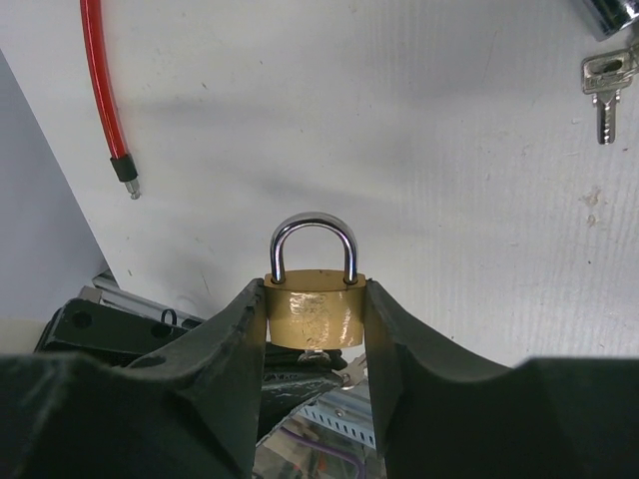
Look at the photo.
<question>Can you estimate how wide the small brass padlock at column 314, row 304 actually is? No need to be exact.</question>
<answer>4 cm</answer>
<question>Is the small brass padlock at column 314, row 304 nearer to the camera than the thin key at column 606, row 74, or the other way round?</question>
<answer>The small brass padlock</answer>
